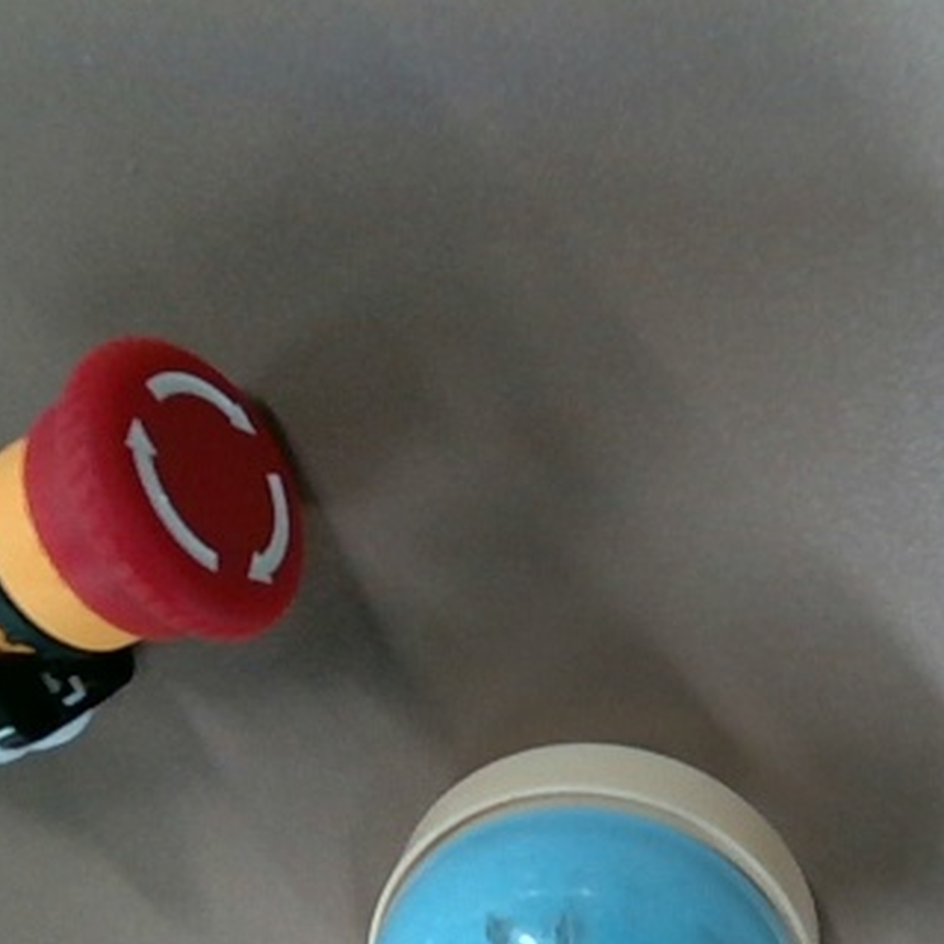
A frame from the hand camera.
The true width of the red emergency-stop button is 34 millimetres.
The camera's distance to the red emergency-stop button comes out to 128 millimetres.
